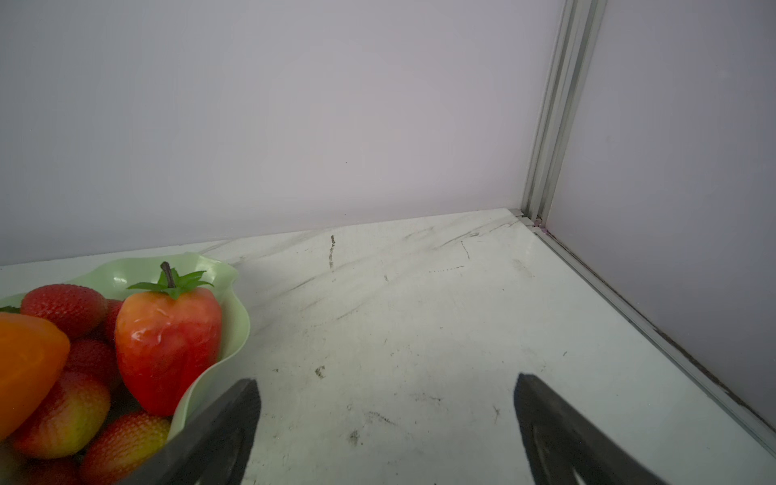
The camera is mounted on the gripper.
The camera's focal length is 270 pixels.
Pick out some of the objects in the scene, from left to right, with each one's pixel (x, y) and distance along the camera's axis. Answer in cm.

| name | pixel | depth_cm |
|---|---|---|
| red strawberry | [95, 358] | 17.5 |
| green bowl | [111, 279] | 24.9 |
| red strawberry | [114, 306] | 20.0 |
| red strawberry | [130, 441] | 15.8 |
| red strawberry | [167, 335] | 16.2 |

